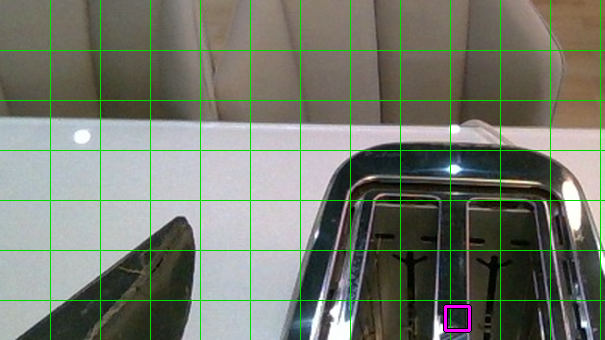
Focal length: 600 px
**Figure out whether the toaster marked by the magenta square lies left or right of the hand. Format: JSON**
{"result": "right"}

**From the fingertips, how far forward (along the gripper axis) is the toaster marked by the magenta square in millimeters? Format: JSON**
{"result_mm": 114}

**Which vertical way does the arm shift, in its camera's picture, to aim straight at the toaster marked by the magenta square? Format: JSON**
{"result": "down"}

